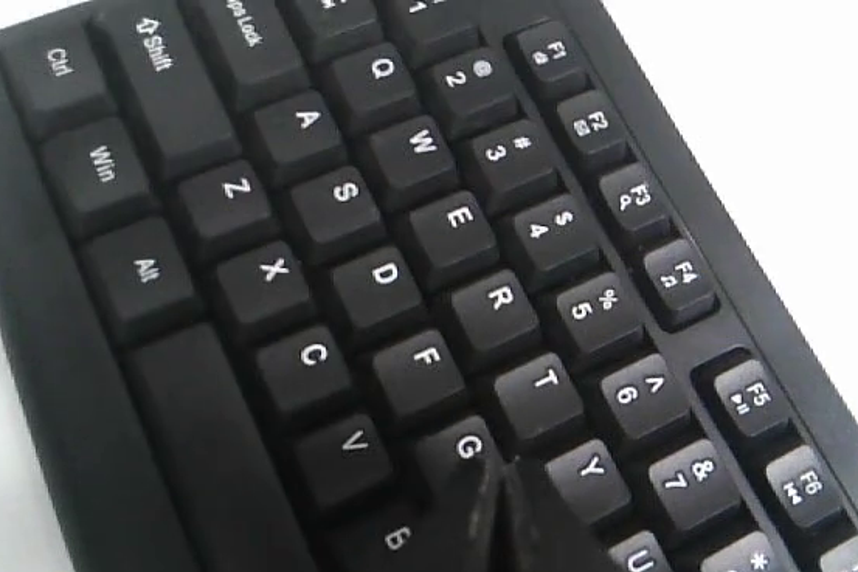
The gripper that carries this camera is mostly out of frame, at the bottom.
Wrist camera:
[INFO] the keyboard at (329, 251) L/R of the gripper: Left.
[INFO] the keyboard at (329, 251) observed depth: 0.151m.
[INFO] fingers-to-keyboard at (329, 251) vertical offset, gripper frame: Up 0.037m.
